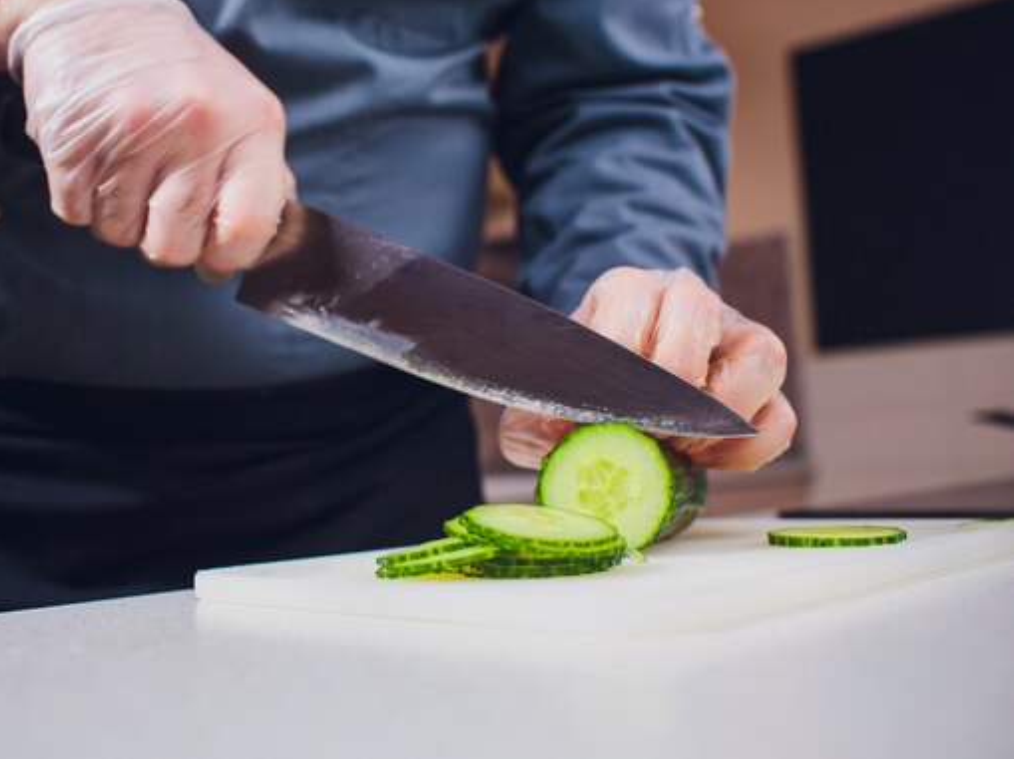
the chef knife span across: 0.04 meters.
